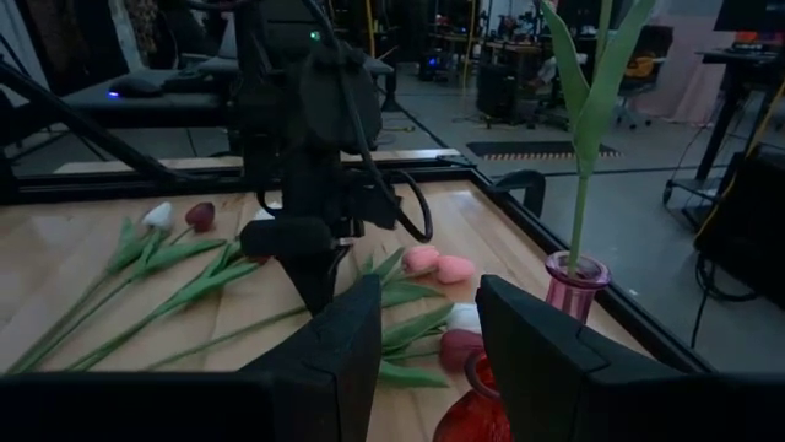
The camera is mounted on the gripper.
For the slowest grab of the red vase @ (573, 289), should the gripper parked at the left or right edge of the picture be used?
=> left
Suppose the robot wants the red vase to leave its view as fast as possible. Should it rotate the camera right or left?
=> left
